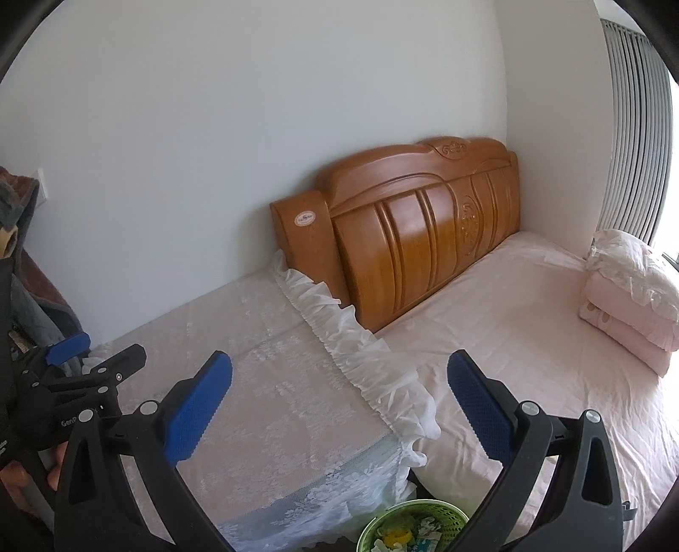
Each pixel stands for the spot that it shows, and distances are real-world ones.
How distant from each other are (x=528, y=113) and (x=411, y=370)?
1661 millimetres

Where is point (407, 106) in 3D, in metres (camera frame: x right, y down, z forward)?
(0.250, -0.639, 0.785)

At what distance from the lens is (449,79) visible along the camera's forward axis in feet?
2.69

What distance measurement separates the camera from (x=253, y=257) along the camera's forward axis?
73.7 centimetres

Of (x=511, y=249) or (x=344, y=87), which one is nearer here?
(x=344, y=87)

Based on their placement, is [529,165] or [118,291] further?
[529,165]

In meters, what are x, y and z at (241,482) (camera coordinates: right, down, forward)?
(-0.145, 0.299, 0.283)

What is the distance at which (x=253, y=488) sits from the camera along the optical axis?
0.28 m

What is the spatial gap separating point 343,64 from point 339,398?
0.88m

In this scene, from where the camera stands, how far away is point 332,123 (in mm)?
684

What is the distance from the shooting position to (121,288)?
0.54m

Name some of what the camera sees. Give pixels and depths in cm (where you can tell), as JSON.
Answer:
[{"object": "lace-covered desk", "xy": [272, 382]}, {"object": "folded pink quilt", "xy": [628, 306]}, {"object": "wooden headboard", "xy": [416, 229], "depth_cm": 84.9}, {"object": "bed", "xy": [531, 323], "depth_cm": 81.7}, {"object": "green basket", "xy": [414, 527]}]

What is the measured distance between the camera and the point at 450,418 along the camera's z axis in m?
0.61

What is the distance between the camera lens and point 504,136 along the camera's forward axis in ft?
3.98

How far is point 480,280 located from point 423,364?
1.751 ft

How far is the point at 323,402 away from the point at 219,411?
0.19 meters

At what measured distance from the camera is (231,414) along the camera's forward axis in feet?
1.26

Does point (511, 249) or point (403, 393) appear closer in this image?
point (403, 393)
